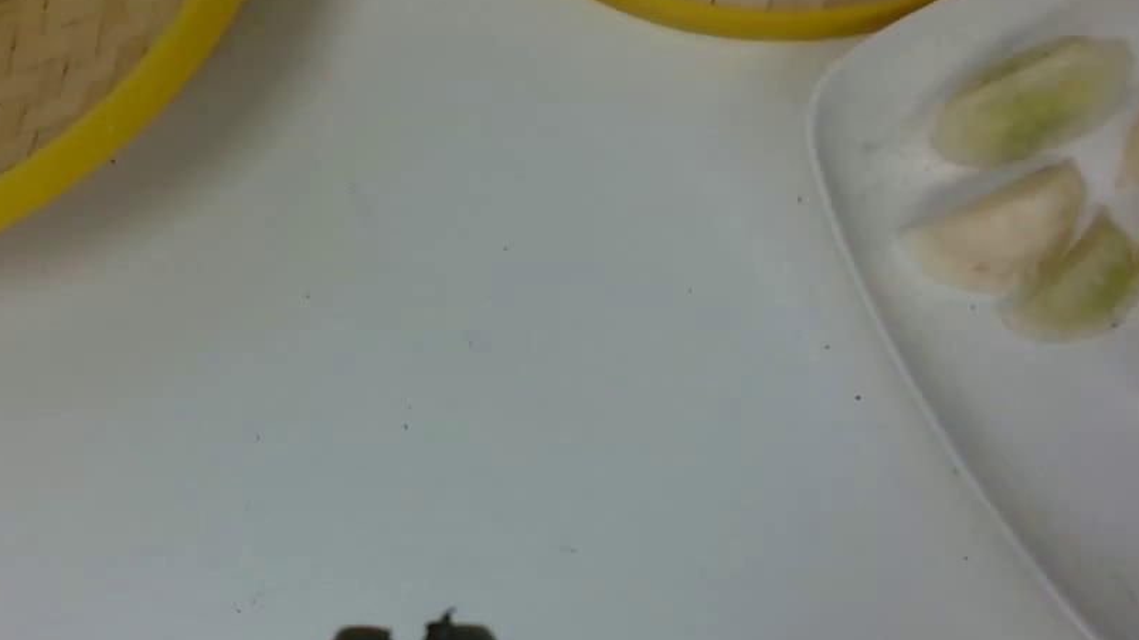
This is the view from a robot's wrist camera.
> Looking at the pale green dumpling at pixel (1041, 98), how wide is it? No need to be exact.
3 centimeters
